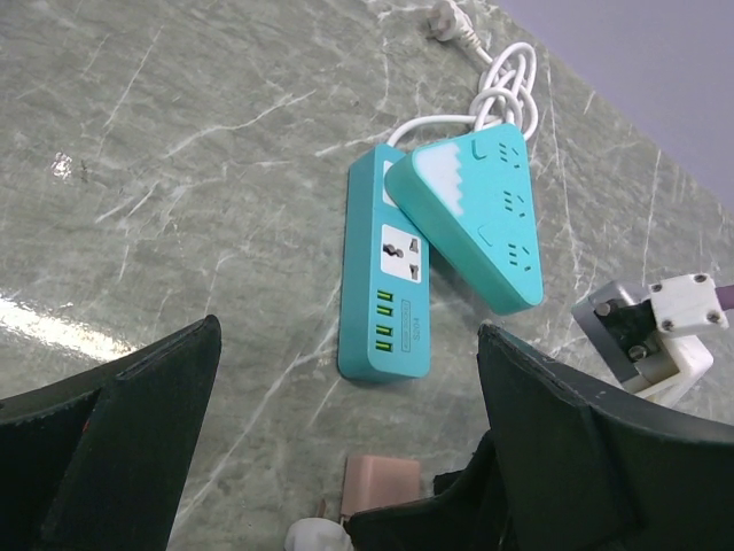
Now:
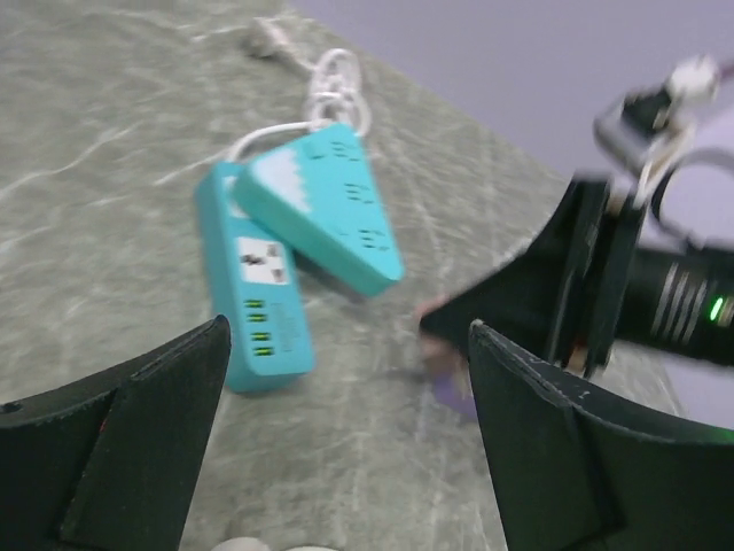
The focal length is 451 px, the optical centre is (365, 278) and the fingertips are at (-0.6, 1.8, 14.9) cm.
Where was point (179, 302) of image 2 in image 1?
[314, 275]
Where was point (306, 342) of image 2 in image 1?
[425, 346]
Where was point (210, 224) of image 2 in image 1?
[357, 204]
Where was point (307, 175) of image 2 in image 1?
[467, 174]
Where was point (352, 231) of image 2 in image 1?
[499, 243]
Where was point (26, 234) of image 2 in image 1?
[198, 182]
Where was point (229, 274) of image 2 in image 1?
[370, 261]
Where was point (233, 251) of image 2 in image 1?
[377, 238]
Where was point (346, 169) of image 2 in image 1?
[508, 175]
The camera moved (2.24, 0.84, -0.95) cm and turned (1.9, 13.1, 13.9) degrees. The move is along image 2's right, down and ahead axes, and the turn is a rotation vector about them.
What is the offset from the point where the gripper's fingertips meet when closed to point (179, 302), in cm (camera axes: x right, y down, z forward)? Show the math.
In image 1: (314, 275)
Lens distortion: small
Without the rotation = (314, 275) rotated by (-1.9, -13.1, -13.9) degrees = (209, 316)
Parallax in x = 209 - 179 = 30 px
Pixels from centre = 209 - 365 = -156 px
Depth = (focal length * move right - pixels from centre * move ahead) / parallax = (451 * 2.24 - (-156) * (-0.95)) / 30 = (1010.24 - 148.2) / 30 = 862.04 / 30 = 28.7 cm
Right of the camera = (x - centre x) * depth / focal length = (179 - 365) * 28.7 / 451 = -11.8 cm
Down from the camera = (y - centre y) * depth / focal length = (302 - 278) * 28.7 / 451 = 1.5 cm
Offset = (right, down, depth) - fingertips = (-11.8, 1.5, 28.7) - (-0.6, 1.8, 14.9) = (-11.2, -0.3, 13.8) cm
Between the fingers? no
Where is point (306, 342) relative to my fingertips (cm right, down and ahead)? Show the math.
In image 1: (425, 346)
Lens distortion: small
Without the rotation = (425, 346) rotated by (-1.9, -13.1, -13.9) degrees = (339, 357)
Parallax in x = 339 - 306 = 33 px
Pixels from centre = 339 - 365 = -26 px
Depth = (focal length * move right - pixels from centre * move ahead) / parallax = (451 * 2.24 - (-26) * (-0.95)) / 33 = (1010.24 - 24.7) / 33 = 985.54 / 33 = 29.9 cm
Right of the camera = (x - centre x) * depth / focal length = (306 - 365) * 29.9 / 451 = -3.9 cm
Down from the camera = (y - centre y) * depth / focal length = (342 - 278) * 29.9 / 451 = 4.2 cm
Offset = (right, down, depth) - fingertips = (-3.9, 4.2, 29.9) - (-0.6, 1.8, 14.9) = (-3.3, 2.4, 15.0) cm
Between the fingers? no
